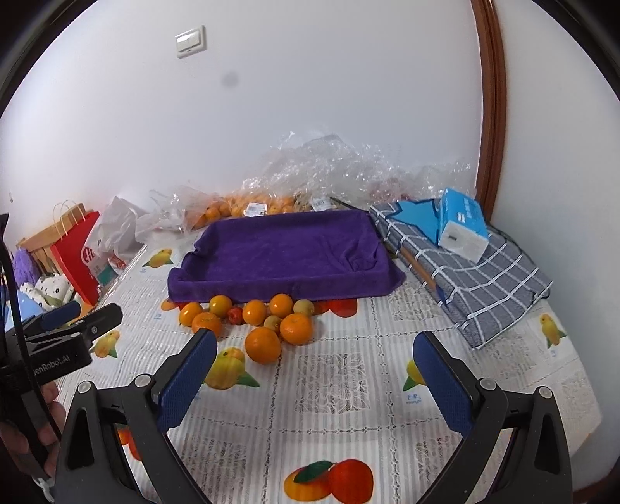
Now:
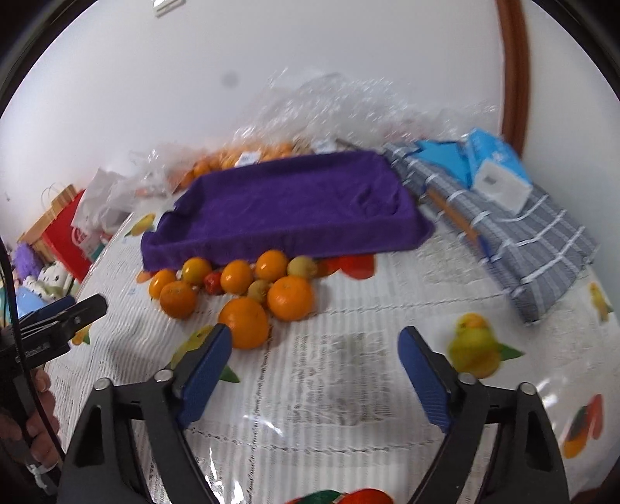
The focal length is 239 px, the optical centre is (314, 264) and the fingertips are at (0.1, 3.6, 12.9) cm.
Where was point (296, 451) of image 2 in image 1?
[301, 433]
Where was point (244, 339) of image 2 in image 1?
[263, 356]
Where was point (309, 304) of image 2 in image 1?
[309, 334]
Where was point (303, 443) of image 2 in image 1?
[306, 426]
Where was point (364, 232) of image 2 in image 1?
[350, 282]
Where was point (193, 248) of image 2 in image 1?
[218, 288]
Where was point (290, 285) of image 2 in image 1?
[296, 320]
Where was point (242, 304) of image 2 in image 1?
[263, 331]
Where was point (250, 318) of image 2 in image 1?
[269, 342]
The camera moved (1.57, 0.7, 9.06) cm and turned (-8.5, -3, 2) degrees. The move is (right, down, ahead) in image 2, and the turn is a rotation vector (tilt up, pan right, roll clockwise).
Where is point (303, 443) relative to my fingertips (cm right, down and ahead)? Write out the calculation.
Match in image 1: (306, 426)
Lens distortion: noticeable, but triangulation still works here
Corrected for the turn = (306, 426) rotated by (8.5, 3, -2) degrees = (323, 379)
Parallax in y = 379 - 443 = -64 px
Pixels from centre = 379 - 264 = 115 px
Depth = (focal length * move down - pixels from centre * move ahead) / parallax = (239 * 0.7 - 115 * 9.06) / (-64) = (167.3 - 1041.9) / (-64) = -874.6 / (-64) = 13.7 cm
Right of the camera ~ -0.8 cm
Down from the camera ~ 12.9 cm
From the fingertips = (right, down, depth) - fingertips = (-0.8, 12.9, 13.7) - (0.1, 3.6, 12.9) = (-0.9, 9.3, 0.8) cm
Between the fingers? no
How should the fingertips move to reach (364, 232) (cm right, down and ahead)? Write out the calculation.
Match in image 1: (350, 282)
Lens distortion: too large to triangulate
Estimated depth ~ 23.5 cm
Right of the camera = (x - centre x) * depth / focal length = (364 - 314) * 23.5 / 239 = 4.9 cm
Down from the camera = (y - centre y) * depth / focal length = (232 - 264) * 23.5 / 239 = -3.1 cm
From the fingertips = (right, down, depth) - fingertips = (4.9, -3.1, 23.5) - (0.1, 3.6, 12.9) = (4.8, -6.7, 10.6) cm
Between the fingers? no
